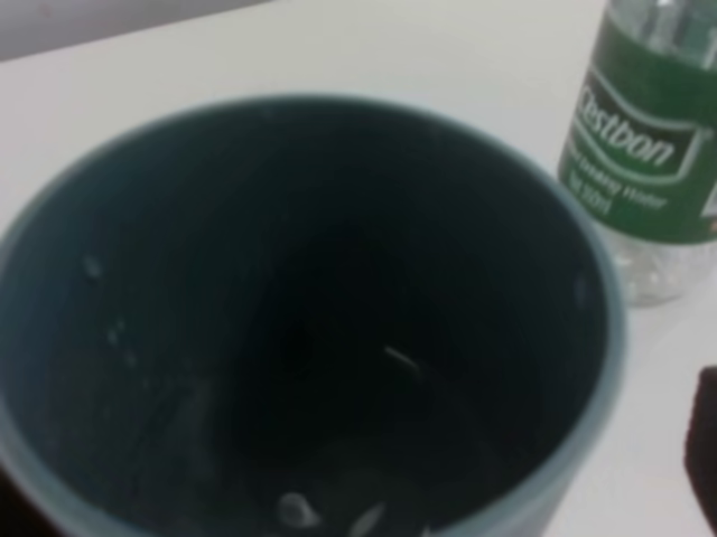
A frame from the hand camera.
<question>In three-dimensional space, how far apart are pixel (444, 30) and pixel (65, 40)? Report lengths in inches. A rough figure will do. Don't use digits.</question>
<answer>Eight inches.</answer>
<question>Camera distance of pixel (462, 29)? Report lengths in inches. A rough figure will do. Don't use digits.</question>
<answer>Fourteen inches.</answer>
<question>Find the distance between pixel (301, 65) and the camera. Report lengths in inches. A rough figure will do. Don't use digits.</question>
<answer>Thirteen inches.</answer>
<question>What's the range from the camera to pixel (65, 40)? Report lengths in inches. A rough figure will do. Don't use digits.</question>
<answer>Fourteen inches.</answer>
